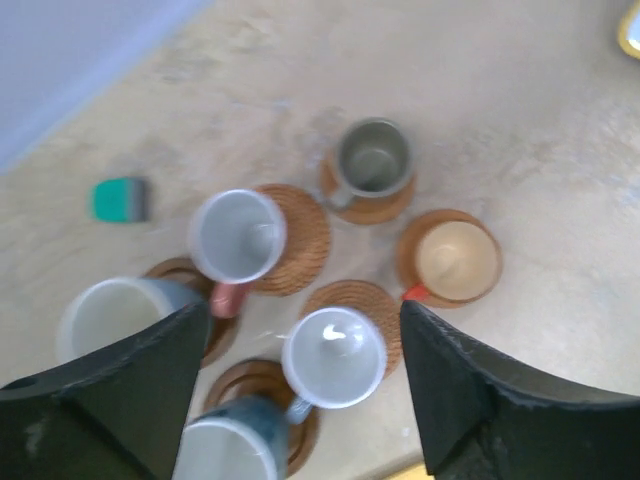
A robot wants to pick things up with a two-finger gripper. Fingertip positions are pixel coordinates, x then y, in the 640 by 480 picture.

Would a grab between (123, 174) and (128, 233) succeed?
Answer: Yes

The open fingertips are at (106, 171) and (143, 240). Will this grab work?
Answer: Yes

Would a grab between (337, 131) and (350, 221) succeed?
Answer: Yes

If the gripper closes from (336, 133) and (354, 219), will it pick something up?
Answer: Yes

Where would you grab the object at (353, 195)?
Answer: [[325, 176], [420, 174]]

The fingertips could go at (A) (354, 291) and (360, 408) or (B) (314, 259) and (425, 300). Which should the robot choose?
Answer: A

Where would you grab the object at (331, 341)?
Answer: [[288, 323], [392, 372]]

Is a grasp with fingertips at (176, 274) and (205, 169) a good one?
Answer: No

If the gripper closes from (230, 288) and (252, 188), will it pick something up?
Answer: Yes

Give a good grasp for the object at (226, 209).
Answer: [[237, 293], [271, 190]]

